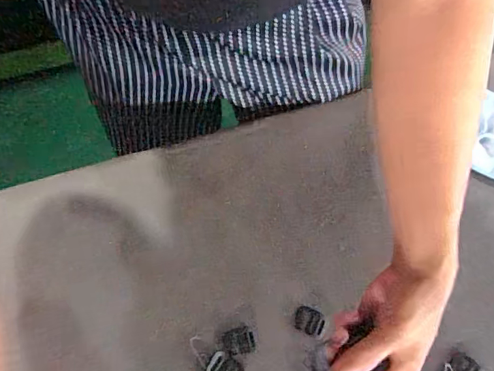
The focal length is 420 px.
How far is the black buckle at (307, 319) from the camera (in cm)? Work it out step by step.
Edges: (309, 306), (309, 336)
Actual size: about 3.0 cm
Size in the image = 336 - 306 = 30 px
Distance = focal length * actual size / size in the image = 420 * 3.0 / 30 = 42.0 cm
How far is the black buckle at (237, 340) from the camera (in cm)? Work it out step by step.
Edges: (219, 341), (255, 341)
Actual size: about 3.5 cm
Size in the image = 255 - 219 = 36 px
Distance = focal length * actual size / size in the image = 420 * 3.5 / 36 = 40.8 cm
